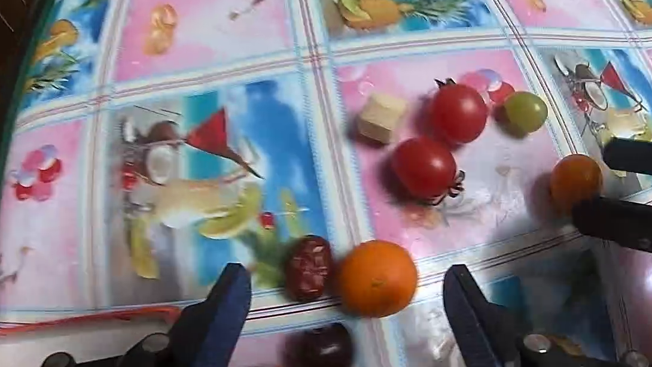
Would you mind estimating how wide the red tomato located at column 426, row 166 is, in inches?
Around 1.1in across.
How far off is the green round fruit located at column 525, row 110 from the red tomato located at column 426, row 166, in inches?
It comes to 2.9in.
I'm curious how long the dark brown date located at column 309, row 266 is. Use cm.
3.0cm end to end.
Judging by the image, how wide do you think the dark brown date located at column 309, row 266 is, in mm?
Roughly 20mm.
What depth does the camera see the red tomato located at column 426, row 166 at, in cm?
The camera is 16.6cm from the red tomato located at column 426, row 166.
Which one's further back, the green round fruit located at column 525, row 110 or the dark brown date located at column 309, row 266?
The green round fruit lies farther out.
